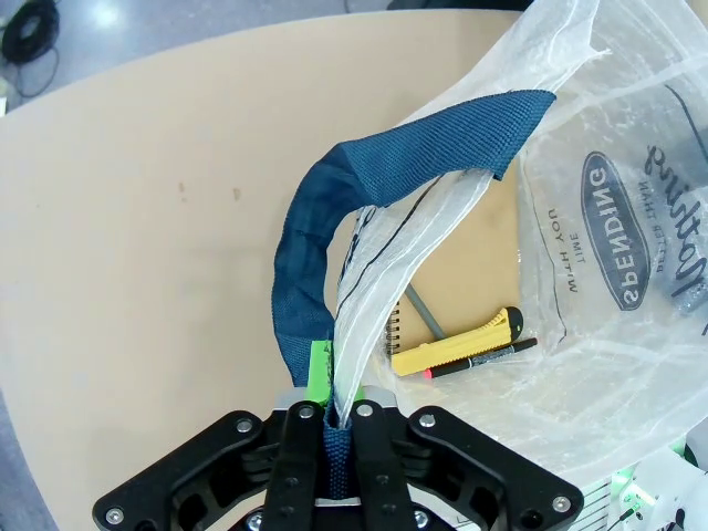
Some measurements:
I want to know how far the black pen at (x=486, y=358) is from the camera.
37.7 cm
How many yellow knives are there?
Just one
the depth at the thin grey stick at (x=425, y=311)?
37.7 cm
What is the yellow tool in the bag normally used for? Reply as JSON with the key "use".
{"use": "cutting things such as cardboard, paper or tape"}
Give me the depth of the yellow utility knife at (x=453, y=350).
37.1 cm
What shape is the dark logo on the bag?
The logo is an oval.
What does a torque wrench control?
How tightly a bolt is turned
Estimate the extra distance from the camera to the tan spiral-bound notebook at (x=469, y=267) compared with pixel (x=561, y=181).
7.1 cm
